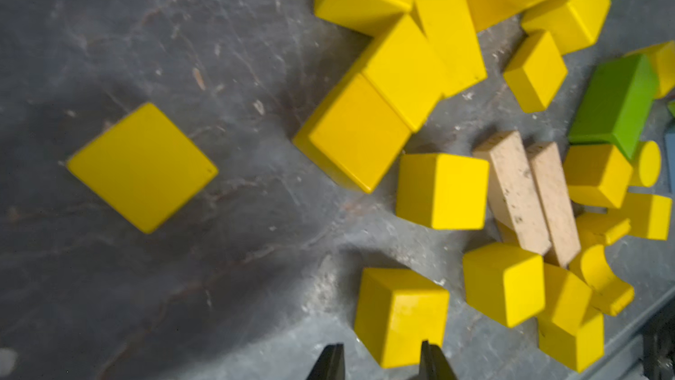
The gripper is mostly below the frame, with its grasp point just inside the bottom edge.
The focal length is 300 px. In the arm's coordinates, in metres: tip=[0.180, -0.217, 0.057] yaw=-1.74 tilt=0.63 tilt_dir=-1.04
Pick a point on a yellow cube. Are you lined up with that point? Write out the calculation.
Yellow cube: at (401, 315)
Going straight down, the gripper lands at: (329, 305)
Error right in the image ~ 0.019 m
Error up in the image ~ 0.003 m
Image right, in the arm's axes = (cos(yaw), sin(yaw)) = (cos(-1.74), sin(-1.74)) = (-0.168, -0.986)
Image up, in the arm's axes = (-sin(yaw), cos(yaw)) = (0.986, -0.168)
Move = error right * image right + error up * image up = 0.019 * (-0.168, -0.986) + 0.003 * (0.986, -0.168) = (0.000, -0.019) m
New position = tip + move = (0.180, -0.217) + (0.000, -0.019) = (0.180, -0.236) m
Distance to move = sqrt(0.000**2 + (-0.019)**2) = 0.019 m
Lined up (within 0.02 m)? 0.019 < 0.02, so yes
